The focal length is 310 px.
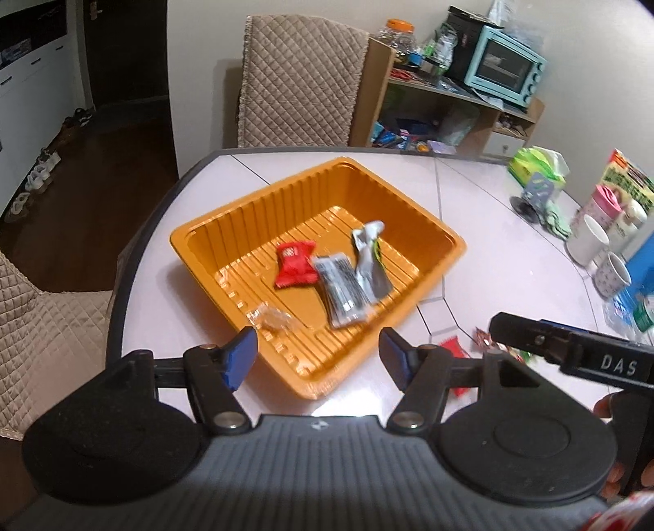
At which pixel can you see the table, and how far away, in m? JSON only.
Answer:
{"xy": [470, 213], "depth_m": 0.517}

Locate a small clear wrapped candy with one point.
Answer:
(272, 319)

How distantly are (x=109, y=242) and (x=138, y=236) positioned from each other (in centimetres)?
111.2

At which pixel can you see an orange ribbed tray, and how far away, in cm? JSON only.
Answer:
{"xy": [204, 237], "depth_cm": 30.9}

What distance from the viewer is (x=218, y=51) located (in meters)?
0.98

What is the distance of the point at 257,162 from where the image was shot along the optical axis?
1.650 feet

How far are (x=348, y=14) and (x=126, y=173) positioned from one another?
58.13 inches

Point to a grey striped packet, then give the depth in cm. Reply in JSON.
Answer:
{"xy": [341, 288], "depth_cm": 32.7}

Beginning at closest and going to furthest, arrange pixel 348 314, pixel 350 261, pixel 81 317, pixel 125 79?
pixel 348 314 < pixel 350 261 < pixel 81 317 < pixel 125 79

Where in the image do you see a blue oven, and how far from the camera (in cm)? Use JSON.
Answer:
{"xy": [507, 70], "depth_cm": 98.6}

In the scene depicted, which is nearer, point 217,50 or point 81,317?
point 81,317

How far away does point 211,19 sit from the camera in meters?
0.85

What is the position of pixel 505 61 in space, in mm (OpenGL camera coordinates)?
(823, 875, -951)

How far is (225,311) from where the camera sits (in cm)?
24.1

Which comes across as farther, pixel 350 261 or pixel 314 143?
pixel 314 143

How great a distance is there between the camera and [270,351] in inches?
8.90

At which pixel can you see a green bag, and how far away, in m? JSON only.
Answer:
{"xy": [540, 163], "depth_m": 0.593}

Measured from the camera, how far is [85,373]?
49.1 cm

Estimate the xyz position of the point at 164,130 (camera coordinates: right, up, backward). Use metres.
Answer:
(-1.117, 0.930, -1.853)

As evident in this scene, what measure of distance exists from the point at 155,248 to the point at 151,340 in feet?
0.43

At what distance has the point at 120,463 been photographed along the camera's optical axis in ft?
0.13

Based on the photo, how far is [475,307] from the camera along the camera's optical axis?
37.4 cm

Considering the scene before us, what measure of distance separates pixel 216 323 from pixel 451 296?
296 mm
